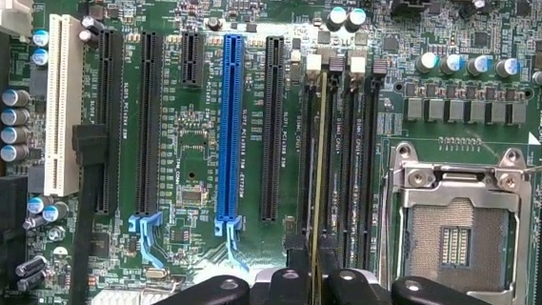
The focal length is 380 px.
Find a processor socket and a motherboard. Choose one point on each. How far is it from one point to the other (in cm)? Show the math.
Processor socket: pixel (463, 217), depth ≈ 19.0 cm
Motherboard: pixel (274, 100), depth ≈ 18.7 cm
Gap across the image ≈ 11.3 cm
Depth gap = 19.0 − 18.7 = 0.3 cm
Total distance = √(gap across the image² + depth gap²) = √(11.3² + 0.3²) = 11.3 cm
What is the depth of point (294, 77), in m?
0.190
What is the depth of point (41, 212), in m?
0.188
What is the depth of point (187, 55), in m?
0.181
